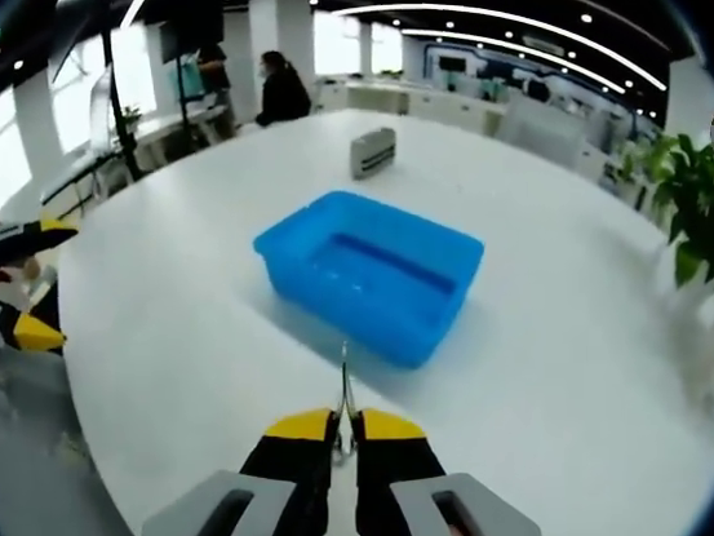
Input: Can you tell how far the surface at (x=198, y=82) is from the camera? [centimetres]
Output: About 114.6 centimetres from the camera.
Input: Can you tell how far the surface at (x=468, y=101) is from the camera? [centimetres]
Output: About 195.5 centimetres from the camera.
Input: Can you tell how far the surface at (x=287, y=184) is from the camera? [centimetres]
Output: About 44.0 centimetres from the camera.
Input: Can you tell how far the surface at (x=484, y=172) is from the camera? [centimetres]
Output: About 53.4 centimetres from the camera.
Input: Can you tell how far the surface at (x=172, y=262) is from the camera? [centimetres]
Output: About 28.3 centimetres from the camera.
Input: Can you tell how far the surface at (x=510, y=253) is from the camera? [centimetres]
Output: About 31.4 centimetres from the camera.
